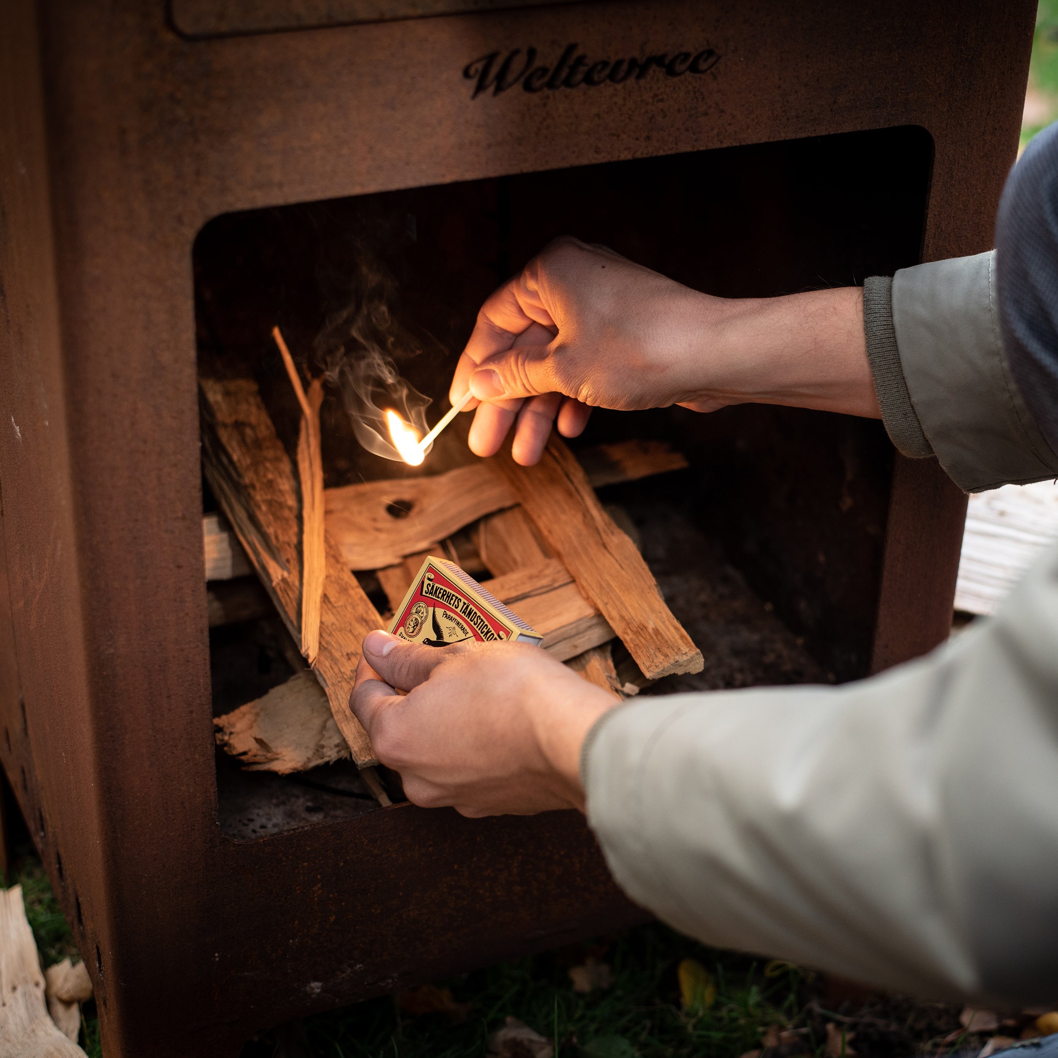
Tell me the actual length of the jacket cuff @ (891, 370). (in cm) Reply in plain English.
I make the jacket cuff @ (891, 370) about 9.5 cm.

